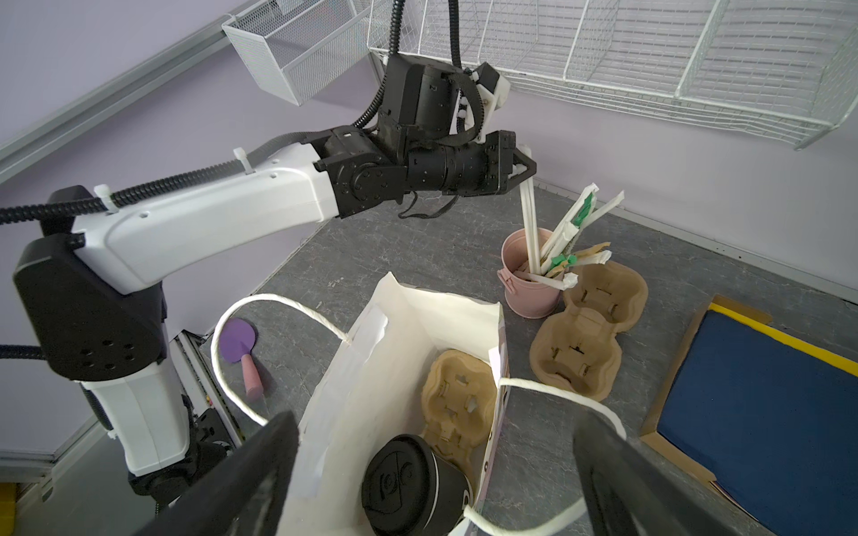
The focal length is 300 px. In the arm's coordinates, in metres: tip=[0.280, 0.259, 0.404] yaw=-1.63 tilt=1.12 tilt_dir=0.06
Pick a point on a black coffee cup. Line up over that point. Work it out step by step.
Black coffee cup: pixel (415, 490)
Spot straight below the gripper: (499, 480)
Error right in the image ≈ -0.075 m
Error up in the image ≈ -0.011 m
Image right, in the arm's axes = (cos(yaw), sin(yaw)) = (cos(-1.63), sin(-1.63)) = (-0.059, -0.998)
Image up, in the arm's axes = (-sin(yaw), cos(yaw)) = (0.998, -0.059)
Move = error right * image right + error up * image up = -0.075 * (-0.059, -0.998) + (-0.011) * (0.998, -0.059) = (-0.007, 0.075) m
New position = tip + move = (0.280, 0.259) + (-0.007, 0.075) = (0.273, 0.334) m
Distance to move = sqrt((-0.007)^2 + 0.075^2) = 0.075 m
Lined up before moving (within 0.02 m)? 0.075 >= 0.02, so no
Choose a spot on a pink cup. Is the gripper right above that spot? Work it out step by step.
Pink cup: pixel (532, 298)
Spot straight below the gripper: (499, 480)
Error right in the image ≈ 0.081 m
Error up in the image ≈ 0.213 m
Image right, in the arm's axes = (cos(yaw), sin(yaw)) = (cos(-1.63), sin(-1.63)) = (-0.059, -0.998)
Image up, in the arm's axes = (-sin(yaw), cos(yaw)) = (0.998, -0.059)
Move = error right * image right + error up * image up = 0.081 * (-0.059, -0.998) + 0.213 * (0.998, -0.059) = (0.208, -0.093) m
New position = tip + move = (0.280, 0.259) + (0.208, -0.093) = (0.488, 0.166) m
Distance to move = sqrt(0.208^2 + (-0.093)^2) = 0.228 m
Lined up (within 0.02 m)? 0.228 >= 0.02, so no
